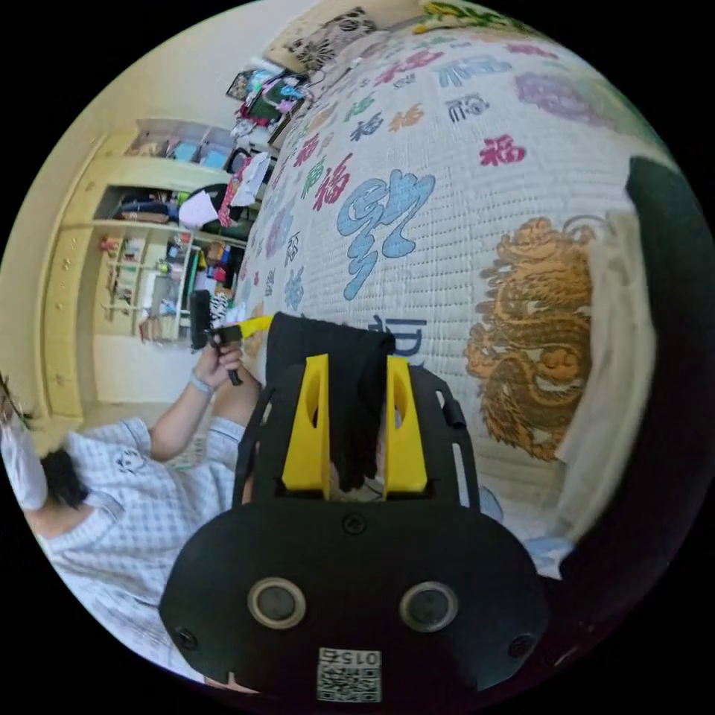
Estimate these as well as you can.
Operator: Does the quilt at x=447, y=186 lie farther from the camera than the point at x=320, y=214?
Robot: No
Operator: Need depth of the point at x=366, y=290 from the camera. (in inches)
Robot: 8.1 in
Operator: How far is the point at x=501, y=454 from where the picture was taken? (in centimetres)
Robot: 10.8 cm
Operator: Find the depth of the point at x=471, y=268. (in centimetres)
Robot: 12.8 cm
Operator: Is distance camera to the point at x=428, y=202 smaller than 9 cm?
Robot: No
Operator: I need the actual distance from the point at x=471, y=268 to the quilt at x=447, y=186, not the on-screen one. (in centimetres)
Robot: 8.8 cm
